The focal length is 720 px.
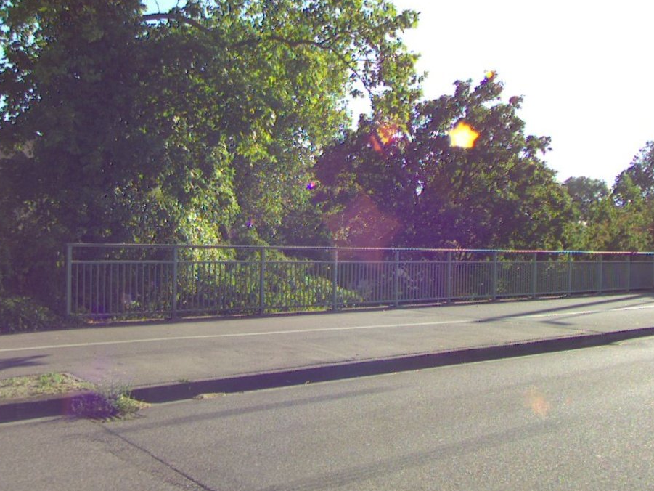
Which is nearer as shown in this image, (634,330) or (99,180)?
(99,180)

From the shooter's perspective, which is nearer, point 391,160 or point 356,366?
point 356,366

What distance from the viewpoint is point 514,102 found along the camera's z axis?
33732 millimetres

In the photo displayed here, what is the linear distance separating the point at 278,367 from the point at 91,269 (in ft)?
16.1

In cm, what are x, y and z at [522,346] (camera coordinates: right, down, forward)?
(294, 150, 1202)

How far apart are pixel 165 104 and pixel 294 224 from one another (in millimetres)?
28484

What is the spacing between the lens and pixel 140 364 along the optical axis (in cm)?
811

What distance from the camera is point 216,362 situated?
8553mm

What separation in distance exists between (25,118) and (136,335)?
4600 mm

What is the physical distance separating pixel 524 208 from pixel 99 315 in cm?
2260

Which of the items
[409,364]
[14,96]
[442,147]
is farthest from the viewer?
[442,147]

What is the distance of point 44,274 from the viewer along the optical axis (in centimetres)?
1225

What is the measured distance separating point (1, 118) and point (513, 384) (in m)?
10.1

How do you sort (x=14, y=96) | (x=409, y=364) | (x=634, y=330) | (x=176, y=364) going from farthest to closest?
(x=634, y=330)
(x=14, y=96)
(x=409, y=364)
(x=176, y=364)

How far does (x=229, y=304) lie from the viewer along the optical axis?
13.7m

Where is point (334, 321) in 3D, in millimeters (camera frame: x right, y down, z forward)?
(96, 1288, 13039)

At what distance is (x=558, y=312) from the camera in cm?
1633

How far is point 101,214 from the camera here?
41.3ft

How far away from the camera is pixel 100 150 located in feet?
37.2

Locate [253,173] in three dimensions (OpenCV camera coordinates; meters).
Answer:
(-3.68, -3.46, 35.89)

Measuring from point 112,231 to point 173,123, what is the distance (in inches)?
99.7

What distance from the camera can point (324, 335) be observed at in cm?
1121

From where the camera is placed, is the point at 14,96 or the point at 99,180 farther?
the point at 14,96
